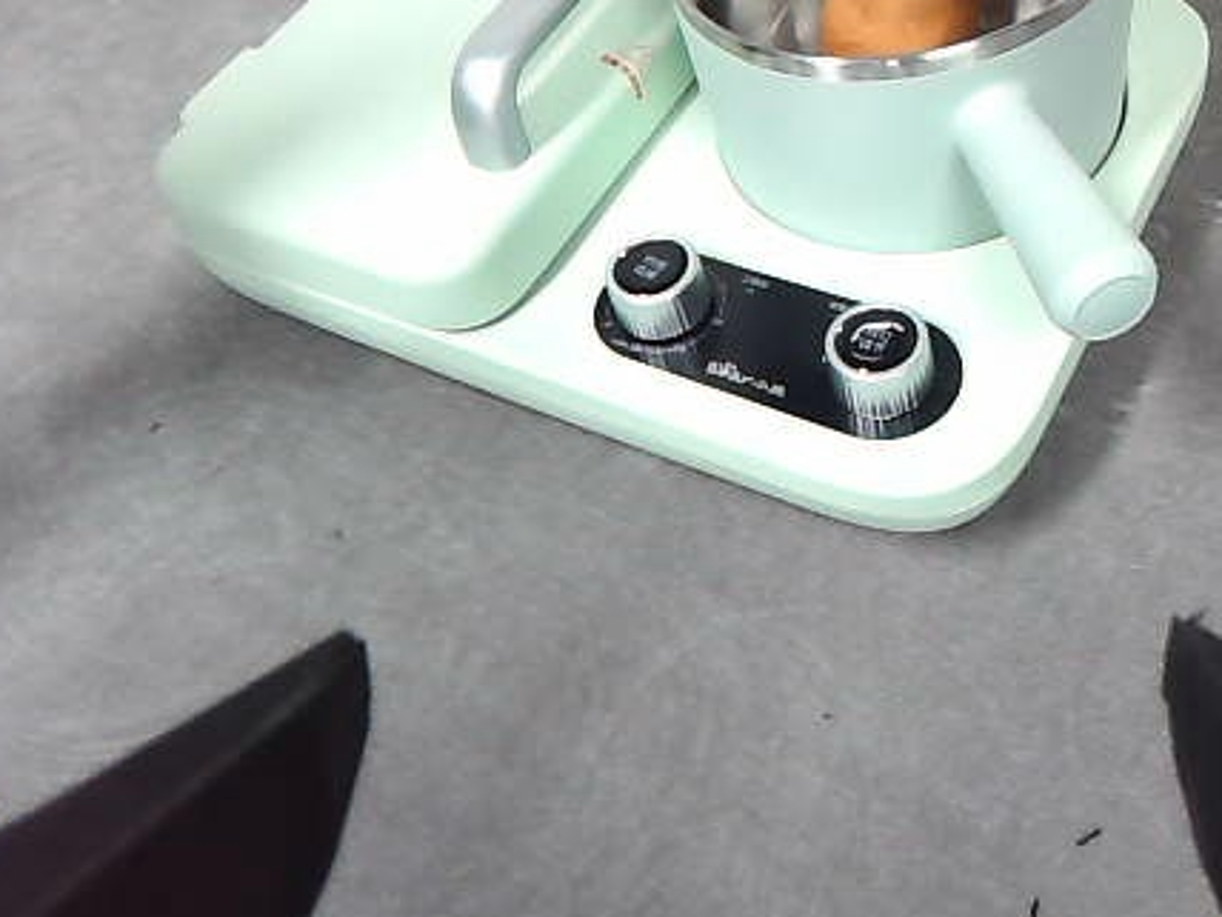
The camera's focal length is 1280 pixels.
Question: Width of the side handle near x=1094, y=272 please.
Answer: Roughly 2.7 cm

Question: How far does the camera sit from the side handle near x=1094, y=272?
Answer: Roughly 34.5 cm

